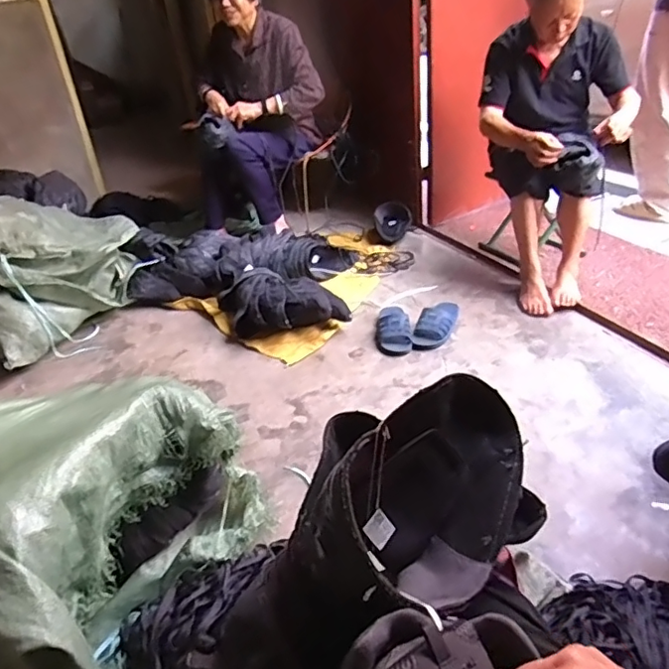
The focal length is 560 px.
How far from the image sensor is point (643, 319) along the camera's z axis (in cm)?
169.8

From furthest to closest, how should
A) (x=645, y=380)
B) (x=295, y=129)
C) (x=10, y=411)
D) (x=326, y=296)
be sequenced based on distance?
(x=295, y=129) > (x=326, y=296) > (x=645, y=380) > (x=10, y=411)

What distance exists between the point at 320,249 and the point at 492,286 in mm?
651

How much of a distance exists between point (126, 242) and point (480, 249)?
53.34 inches

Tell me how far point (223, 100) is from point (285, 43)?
329 mm

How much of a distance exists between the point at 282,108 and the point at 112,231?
0.822 metres

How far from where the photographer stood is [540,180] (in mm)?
1728

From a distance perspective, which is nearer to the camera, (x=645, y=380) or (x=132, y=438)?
(x=132, y=438)

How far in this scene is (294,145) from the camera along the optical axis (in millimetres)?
2369

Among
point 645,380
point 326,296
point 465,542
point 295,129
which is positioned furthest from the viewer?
point 295,129

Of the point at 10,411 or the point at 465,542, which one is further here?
the point at 10,411

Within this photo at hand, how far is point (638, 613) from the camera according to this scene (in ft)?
2.807

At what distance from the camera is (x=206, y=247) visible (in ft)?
6.875

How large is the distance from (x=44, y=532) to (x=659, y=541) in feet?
3.399

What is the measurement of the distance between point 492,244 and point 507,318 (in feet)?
1.963

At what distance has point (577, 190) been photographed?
170.5 cm

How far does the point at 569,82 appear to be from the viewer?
6.053ft

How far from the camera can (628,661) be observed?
0.759m

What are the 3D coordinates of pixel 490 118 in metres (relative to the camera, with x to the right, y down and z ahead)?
(0.510, -0.705, 1.819)

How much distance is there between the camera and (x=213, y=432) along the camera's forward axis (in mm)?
1001

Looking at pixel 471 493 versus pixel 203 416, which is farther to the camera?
pixel 203 416

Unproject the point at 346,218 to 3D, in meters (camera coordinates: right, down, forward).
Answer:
(0.057, -0.534, 2.574)

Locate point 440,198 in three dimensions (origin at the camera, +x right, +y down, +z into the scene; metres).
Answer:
(0.487, -0.628, 2.565)
